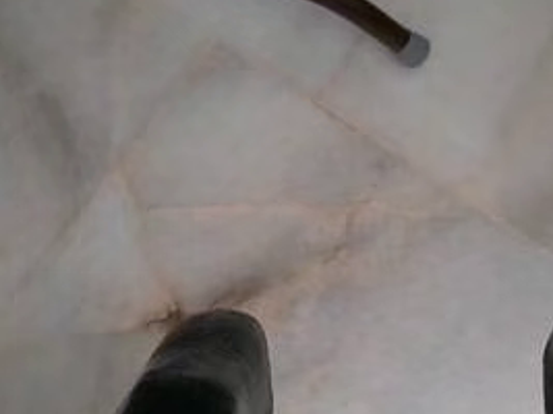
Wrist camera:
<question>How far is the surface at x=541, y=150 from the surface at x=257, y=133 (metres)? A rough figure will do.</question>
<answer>Roughly 0.24 m in a straight line.</answer>
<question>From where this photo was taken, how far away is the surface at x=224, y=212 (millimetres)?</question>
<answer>706 mm, roughly.</answer>
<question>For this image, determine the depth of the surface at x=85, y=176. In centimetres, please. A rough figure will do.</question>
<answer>It's about 72 cm away.</answer>
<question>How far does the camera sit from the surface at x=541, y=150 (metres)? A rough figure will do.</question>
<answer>It's 0.71 m away.</answer>
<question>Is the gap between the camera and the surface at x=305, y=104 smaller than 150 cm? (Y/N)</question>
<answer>Y</answer>
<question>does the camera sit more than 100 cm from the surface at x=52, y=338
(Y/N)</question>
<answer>N</answer>
